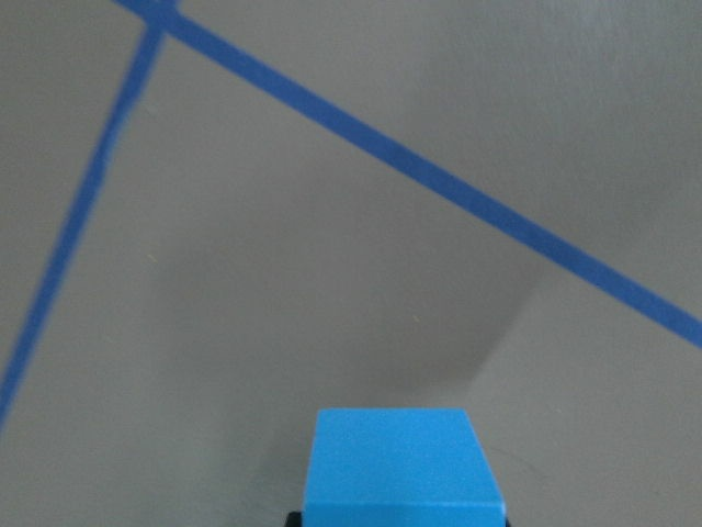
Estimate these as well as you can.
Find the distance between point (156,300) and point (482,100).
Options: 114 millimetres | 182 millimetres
182 millimetres
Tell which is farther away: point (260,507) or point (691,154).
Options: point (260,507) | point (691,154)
point (260,507)
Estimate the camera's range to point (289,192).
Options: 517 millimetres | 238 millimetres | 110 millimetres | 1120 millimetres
238 millimetres
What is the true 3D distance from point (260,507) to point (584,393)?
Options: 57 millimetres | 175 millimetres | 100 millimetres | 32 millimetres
175 millimetres
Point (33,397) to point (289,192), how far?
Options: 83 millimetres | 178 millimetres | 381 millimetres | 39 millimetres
178 millimetres
